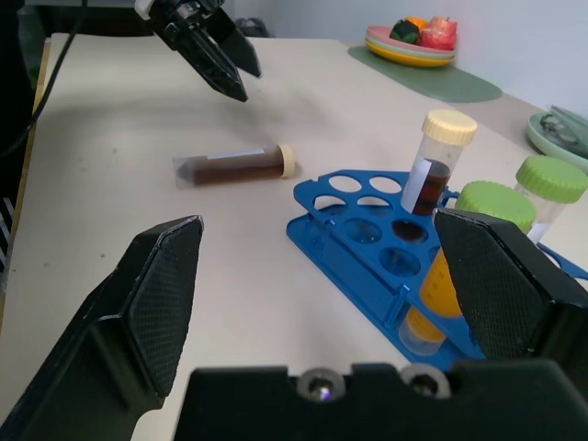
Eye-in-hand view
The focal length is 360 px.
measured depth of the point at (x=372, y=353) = 24 cm.
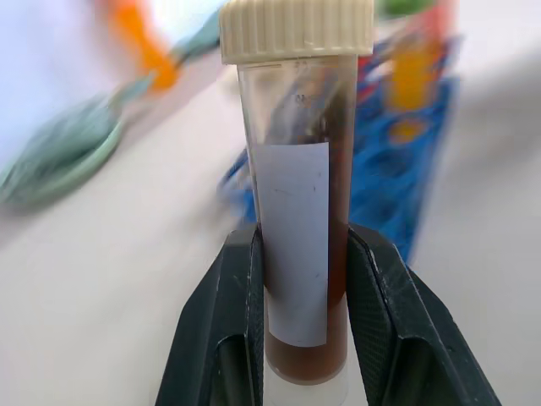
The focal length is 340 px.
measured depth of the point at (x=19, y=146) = 51 cm.
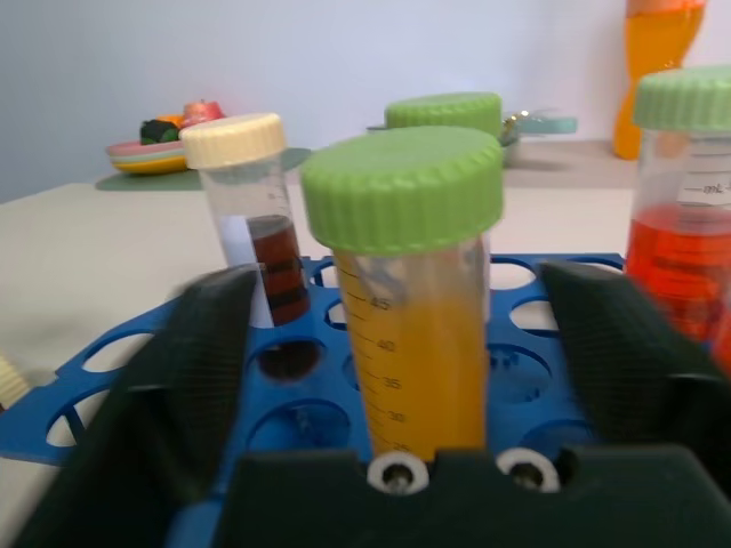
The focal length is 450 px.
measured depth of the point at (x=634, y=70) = 43 cm.
